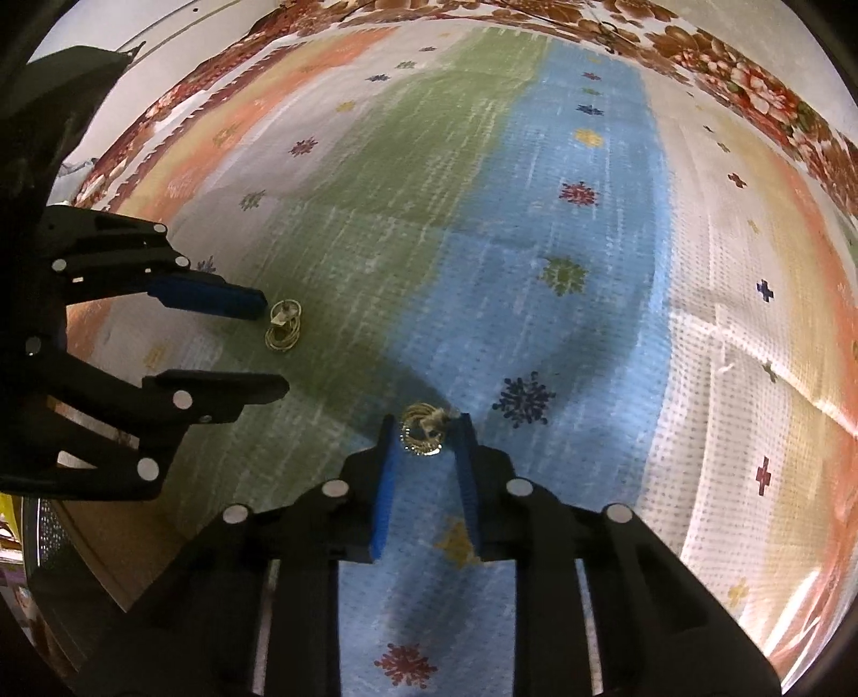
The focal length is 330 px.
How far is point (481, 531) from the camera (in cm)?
6.8
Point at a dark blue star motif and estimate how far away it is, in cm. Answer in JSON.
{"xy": [523, 400], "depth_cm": 12.0}
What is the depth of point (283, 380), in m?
0.125
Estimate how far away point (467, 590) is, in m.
0.094
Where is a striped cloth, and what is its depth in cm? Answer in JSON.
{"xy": [563, 177], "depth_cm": 16.1}
